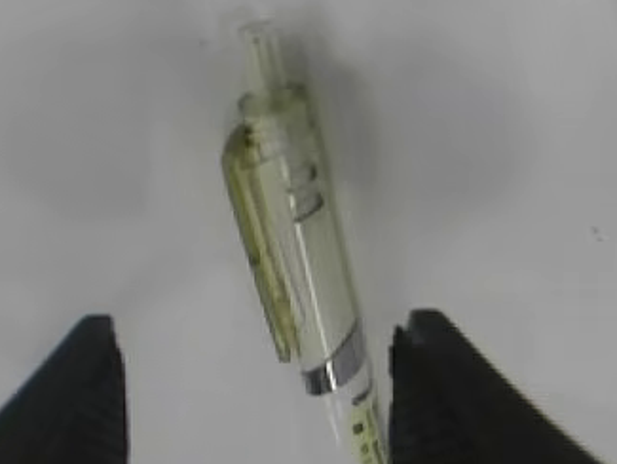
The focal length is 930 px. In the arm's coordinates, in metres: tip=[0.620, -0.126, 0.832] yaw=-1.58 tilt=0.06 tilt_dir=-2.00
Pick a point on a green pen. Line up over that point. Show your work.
Green pen: pixel (302, 248)
Going straight down, the gripper lands at: (241, 227)
Gap right in the image ≈ 0.010 m
Gap up in the image ≈ -0.002 m
Image right, in the arm's axes = (cos(yaw), sin(yaw)) = (cos(-1.58), sin(-1.58)) = (-0.009, -1.000)
Image up, in the arm's axes = (-sin(yaw), cos(yaw)) = (1.000, -0.009)
Move = gap right × image right + gap up × image up = 0.010 × (-0.009, -1.000) + (-0.002) × (1.000, -0.009) = (-0.002, -0.010) m
Target = tip + move = (0.620, -0.126) + (-0.002, -0.010) = (0.618, -0.136) m
Distance to move = √((-0.002)² + (-0.010)²) = 0.010 m
Already lined up (within 0.02 m)? 0.010 < 0.02, so yes
